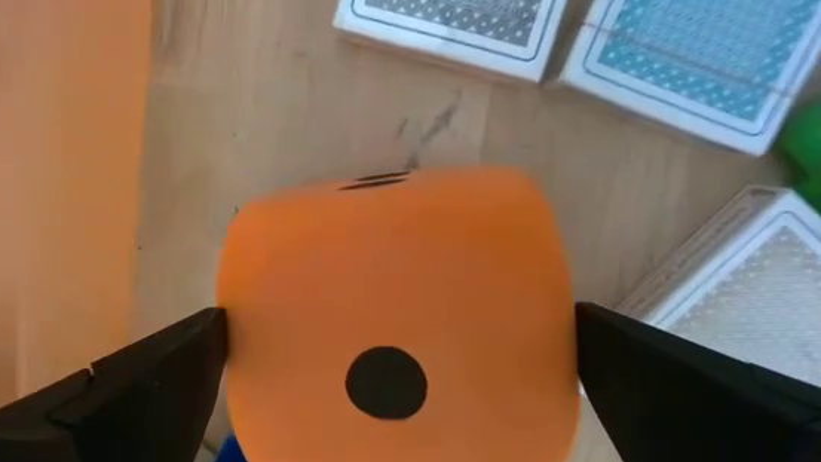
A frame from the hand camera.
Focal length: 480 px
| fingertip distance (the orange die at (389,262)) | 17 mm |
